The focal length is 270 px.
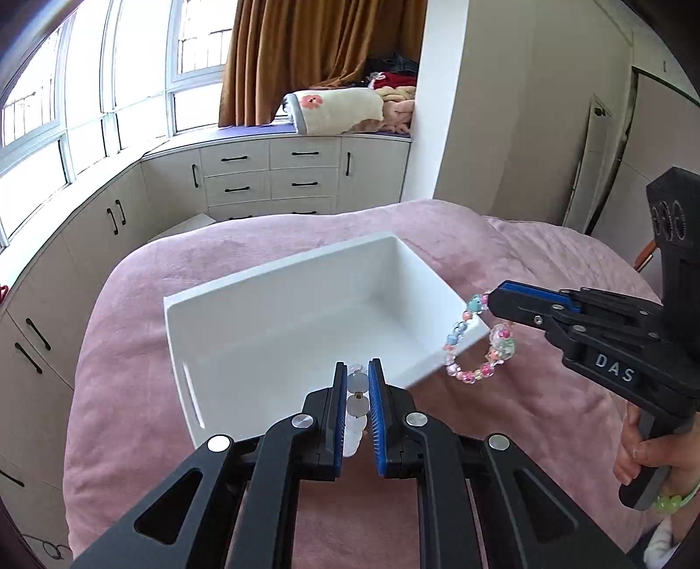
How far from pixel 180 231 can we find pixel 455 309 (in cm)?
133.1

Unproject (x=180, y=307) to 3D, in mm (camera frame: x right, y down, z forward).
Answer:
(-172, 6, 229)

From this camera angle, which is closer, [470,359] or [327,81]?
[470,359]

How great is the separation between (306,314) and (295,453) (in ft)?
0.96

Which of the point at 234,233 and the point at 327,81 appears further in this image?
the point at 327,81

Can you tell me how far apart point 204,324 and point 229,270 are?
144 millimetres

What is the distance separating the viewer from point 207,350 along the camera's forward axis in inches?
11.38

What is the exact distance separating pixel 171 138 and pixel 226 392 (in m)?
1.78

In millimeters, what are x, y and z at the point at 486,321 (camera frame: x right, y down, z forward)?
(184, 27, 338)

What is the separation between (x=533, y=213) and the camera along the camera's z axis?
1.41 meters

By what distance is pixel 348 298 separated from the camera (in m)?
0.38

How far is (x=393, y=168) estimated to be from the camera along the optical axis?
4.324 ft

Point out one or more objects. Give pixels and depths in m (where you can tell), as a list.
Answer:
- empty white bin [280,315]: 0.324 m
- colourful bracelet [477,342]

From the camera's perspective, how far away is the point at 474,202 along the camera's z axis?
1183 mm

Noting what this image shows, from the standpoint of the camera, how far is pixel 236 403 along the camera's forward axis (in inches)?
10.48

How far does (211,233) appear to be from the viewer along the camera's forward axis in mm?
433

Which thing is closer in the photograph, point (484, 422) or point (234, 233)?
point (484, 422)

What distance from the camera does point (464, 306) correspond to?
0.27 m
